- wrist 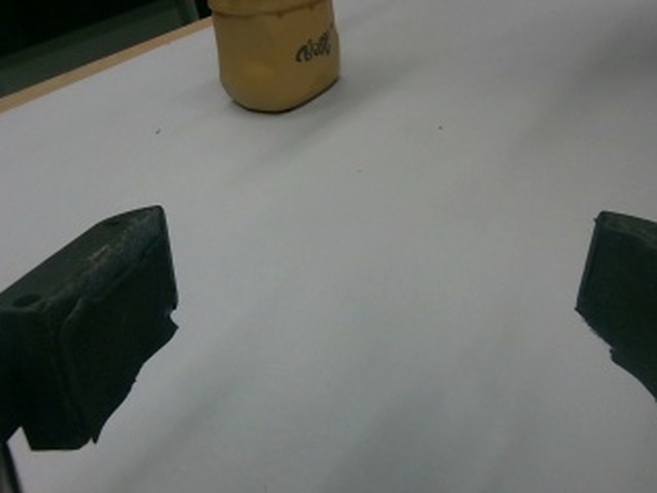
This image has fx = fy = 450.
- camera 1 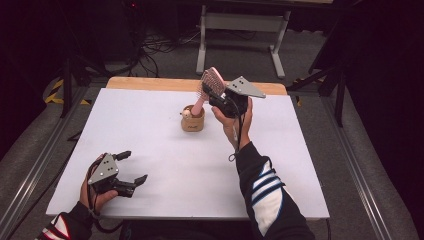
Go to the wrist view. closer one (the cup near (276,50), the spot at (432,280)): the spot at (432,280)
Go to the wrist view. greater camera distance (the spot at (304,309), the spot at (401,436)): the spot at (304,309)
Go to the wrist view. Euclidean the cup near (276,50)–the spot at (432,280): 17 cm
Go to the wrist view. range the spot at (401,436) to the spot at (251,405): 5 cm
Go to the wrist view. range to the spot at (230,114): 30 cm
